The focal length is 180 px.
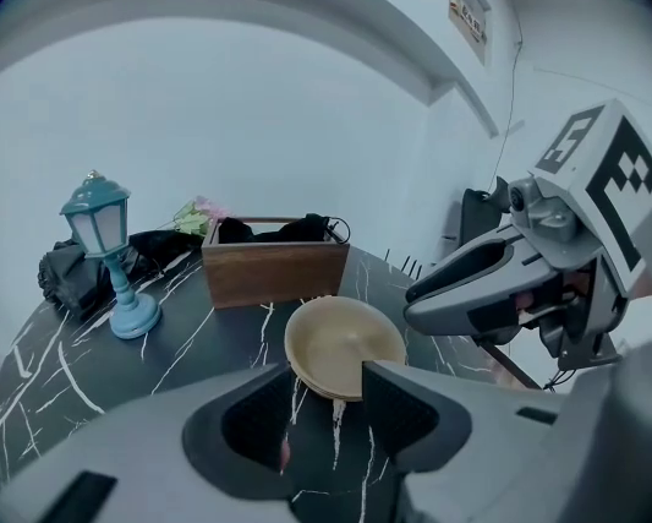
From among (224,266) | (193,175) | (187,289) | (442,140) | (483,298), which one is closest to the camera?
(483,298)

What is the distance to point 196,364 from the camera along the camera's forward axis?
0.512 ft

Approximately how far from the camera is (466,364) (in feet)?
0.682

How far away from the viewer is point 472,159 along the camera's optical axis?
86.4 centimetres

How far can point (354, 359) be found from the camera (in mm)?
195

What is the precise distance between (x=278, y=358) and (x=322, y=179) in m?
0.579

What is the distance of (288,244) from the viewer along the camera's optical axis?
230mm

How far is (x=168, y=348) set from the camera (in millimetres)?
160

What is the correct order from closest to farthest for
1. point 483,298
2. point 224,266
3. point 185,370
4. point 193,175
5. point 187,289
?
point 483,298, point 185,370, point 224,266, point 187,289, point 193,175

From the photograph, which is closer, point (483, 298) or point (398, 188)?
point (483, 298)

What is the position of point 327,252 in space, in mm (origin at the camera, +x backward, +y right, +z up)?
(-260, 2, 12)

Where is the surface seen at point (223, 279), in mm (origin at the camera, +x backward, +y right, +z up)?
(-215, -130, -22)

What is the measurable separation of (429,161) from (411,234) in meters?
0.380

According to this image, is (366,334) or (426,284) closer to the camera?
(426,284)

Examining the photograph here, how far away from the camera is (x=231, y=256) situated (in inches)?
8.11

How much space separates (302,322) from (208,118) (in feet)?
1.766

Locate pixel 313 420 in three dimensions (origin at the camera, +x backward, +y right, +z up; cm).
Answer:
(-13.5, -1.1, -14.5)

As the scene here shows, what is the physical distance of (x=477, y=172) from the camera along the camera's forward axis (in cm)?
93.9

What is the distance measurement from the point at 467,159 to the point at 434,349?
1146mm

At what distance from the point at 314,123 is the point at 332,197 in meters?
0.259

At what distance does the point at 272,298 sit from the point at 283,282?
3.1 cm

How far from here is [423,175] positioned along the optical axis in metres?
0.794

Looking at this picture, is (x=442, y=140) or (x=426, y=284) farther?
(x=442, y=140)
